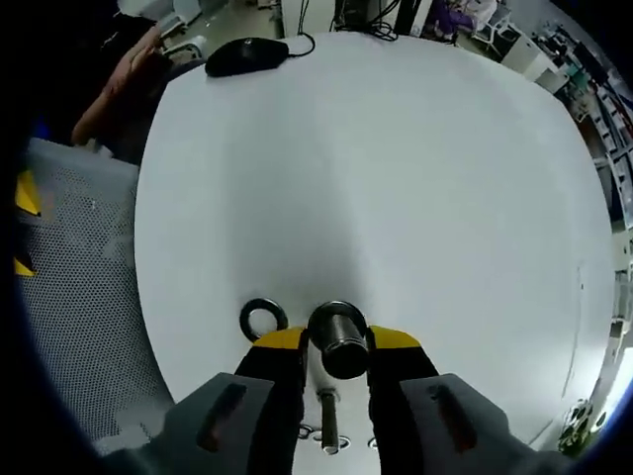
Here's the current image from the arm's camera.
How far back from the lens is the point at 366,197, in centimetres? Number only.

15.5

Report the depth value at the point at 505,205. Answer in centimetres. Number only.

15.8

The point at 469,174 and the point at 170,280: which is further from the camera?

point at 469,174

